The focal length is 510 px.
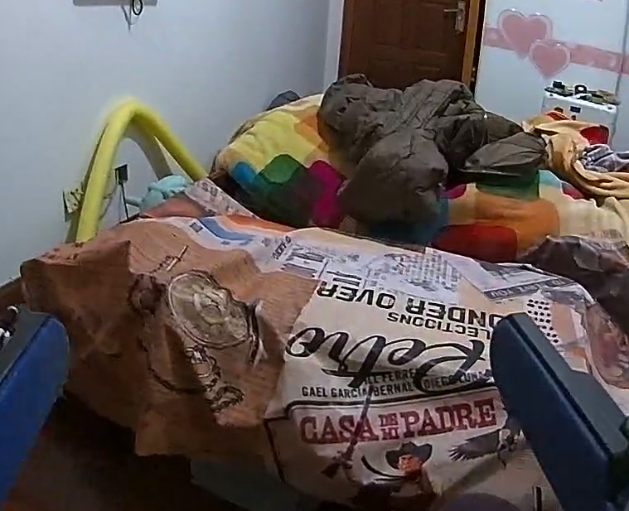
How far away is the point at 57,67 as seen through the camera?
1.278 metres

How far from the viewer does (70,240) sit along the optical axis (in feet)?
5.065

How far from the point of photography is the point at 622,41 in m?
2.092

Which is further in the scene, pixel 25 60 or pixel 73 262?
pixel 25 60

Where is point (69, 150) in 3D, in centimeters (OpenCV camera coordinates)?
(-76.3, -31.0, 142.7)

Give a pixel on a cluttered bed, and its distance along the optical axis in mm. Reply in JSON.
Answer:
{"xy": [362, 354], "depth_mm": 678}

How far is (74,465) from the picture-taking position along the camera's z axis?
933 mm

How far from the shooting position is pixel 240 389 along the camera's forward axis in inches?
26.72

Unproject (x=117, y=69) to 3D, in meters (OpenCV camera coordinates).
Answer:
(-0.658, -0.609, 1.521)

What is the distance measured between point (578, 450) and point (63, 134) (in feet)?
5.200

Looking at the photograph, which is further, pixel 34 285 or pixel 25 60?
pixel 25 60

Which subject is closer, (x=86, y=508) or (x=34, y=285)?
(x=34, y=285)

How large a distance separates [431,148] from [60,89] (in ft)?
3.559

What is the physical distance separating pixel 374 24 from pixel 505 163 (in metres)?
2.477

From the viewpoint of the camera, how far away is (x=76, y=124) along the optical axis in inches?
56.15

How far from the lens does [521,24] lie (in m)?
2.246

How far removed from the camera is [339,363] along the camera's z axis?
0.681m

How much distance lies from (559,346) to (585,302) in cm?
18.1
